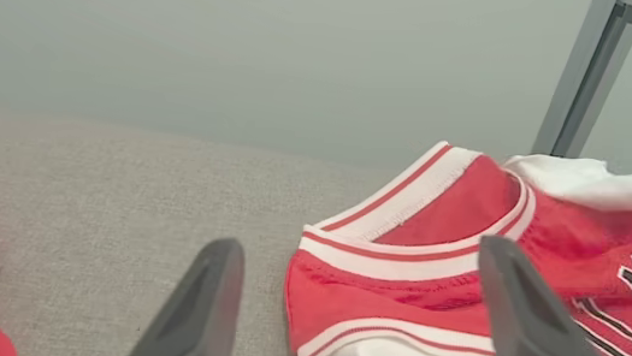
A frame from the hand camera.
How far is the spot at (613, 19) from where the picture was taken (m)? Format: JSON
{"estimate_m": 0.66}
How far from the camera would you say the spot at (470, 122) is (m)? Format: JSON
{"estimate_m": 0.71}
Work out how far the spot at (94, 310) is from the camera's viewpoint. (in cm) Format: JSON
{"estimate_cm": 25}
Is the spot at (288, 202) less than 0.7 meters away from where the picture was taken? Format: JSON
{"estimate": true}
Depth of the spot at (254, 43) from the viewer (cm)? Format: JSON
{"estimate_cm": 66}
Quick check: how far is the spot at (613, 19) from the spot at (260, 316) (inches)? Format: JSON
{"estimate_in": 23}
